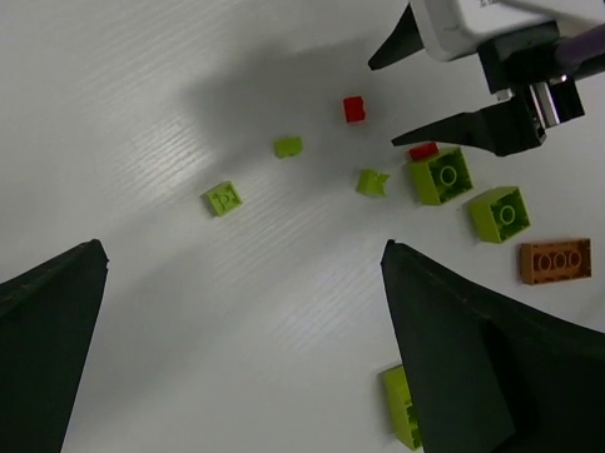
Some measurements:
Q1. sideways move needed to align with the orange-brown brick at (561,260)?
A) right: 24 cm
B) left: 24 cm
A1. A)

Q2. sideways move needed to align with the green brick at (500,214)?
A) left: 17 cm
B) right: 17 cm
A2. B)

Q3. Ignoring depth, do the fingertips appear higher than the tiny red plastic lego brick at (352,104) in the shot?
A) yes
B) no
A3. B)

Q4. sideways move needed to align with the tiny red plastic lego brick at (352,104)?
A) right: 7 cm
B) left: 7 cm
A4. A)

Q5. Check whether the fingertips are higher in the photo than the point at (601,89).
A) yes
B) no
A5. B)

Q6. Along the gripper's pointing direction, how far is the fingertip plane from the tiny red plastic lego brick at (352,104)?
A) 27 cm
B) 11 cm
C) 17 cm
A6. C)

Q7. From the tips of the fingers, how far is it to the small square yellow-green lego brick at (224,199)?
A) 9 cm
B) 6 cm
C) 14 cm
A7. C)

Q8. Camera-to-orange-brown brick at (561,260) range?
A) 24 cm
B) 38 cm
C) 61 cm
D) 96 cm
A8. B)

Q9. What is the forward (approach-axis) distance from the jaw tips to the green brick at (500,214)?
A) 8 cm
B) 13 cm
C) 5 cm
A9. B)

